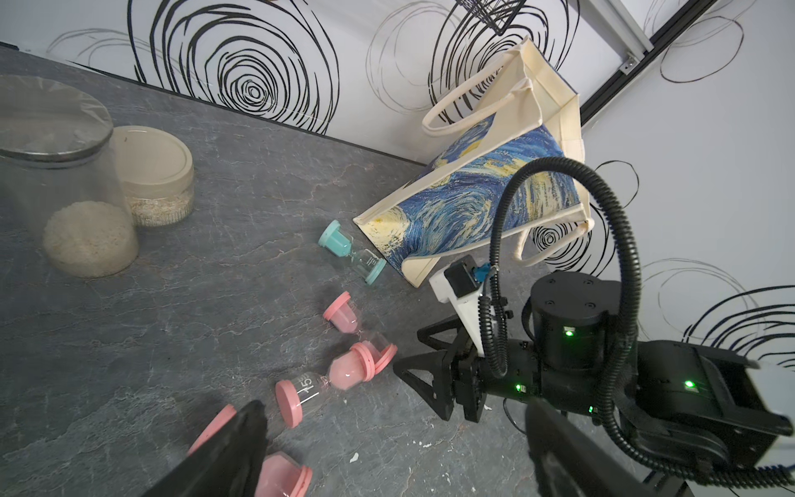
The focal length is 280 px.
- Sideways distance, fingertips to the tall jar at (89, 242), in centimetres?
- Approximately 26.9 cm to the left.
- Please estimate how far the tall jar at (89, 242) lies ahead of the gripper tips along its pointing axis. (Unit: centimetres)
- 15.9 cm in the pointing direction.
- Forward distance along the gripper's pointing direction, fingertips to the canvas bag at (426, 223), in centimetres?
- Roughly 38.1 cm ahead of the tips.
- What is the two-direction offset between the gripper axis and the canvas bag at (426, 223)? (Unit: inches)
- In the end effector's frame, pointing the fingers straight at the canvas bag at (426, 223) calls for a shift of 2.1 in to the right and 3.4 in down.
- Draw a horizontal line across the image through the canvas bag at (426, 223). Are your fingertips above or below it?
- In the image, the fingertips are below the canvas bag at (426, 223).
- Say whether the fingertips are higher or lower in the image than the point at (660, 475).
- In the image, the fingertips appear higher than the point at (660, 475).
